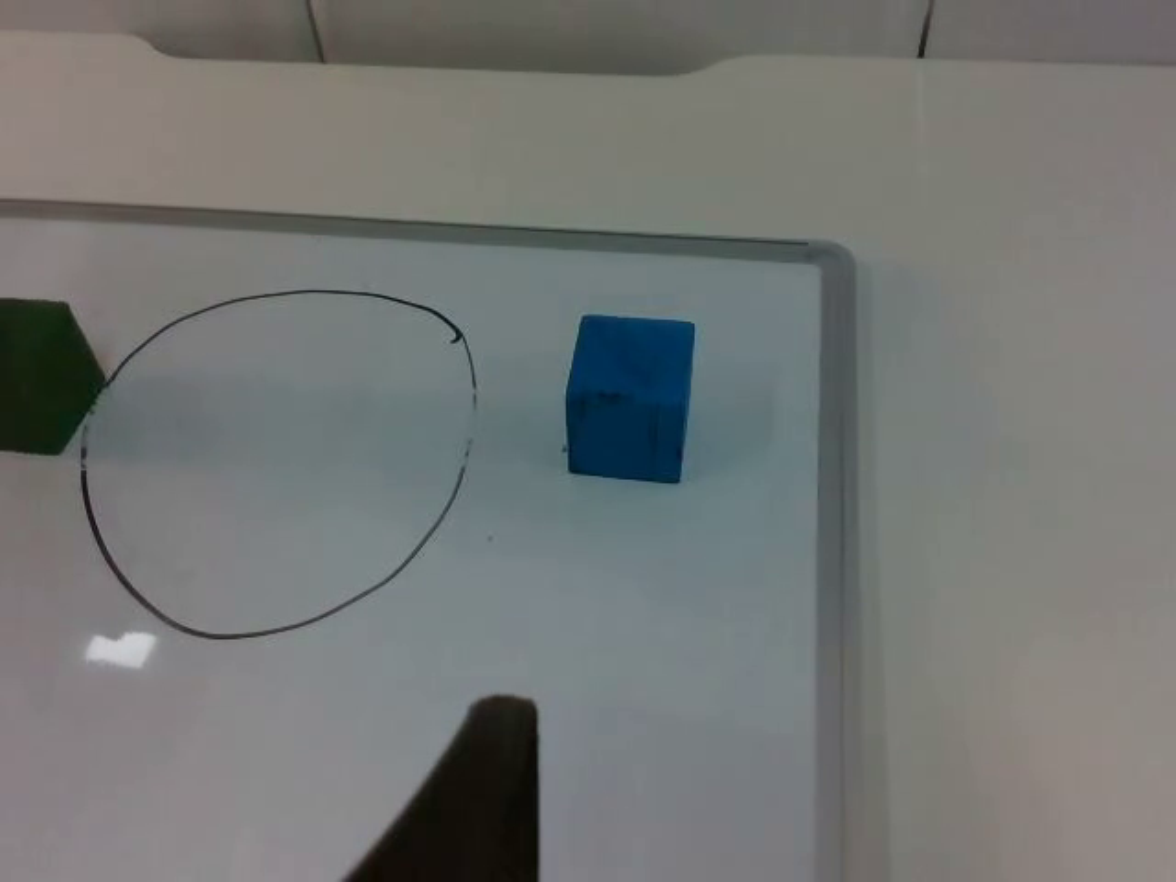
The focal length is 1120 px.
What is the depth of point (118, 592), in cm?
45.3
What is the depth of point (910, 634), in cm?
42.8
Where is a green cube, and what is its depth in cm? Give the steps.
Position in the image: (41, 375)
Edge pixels: (52, 302), (52, 454)
Span in the image = 454 − 302 = 152 px
Physical span ≈ 6.7 cm
Distance = focal length × physical span / span in the image = 1120 × 6.7 / 152 = 49.4 cm
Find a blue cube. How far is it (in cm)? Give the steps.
Position in the image: (634, 395)
Edge pixels: (621, 477), (634, 318)
Span in the image = √((634 − 621)² + (477 − 318)²) = 160 px
Physical span ≈ 6.7 cm
Distance = focal length × physical span / span in the image = 1120 × 6.7 / 160 = 46.9 cm
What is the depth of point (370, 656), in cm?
42.7
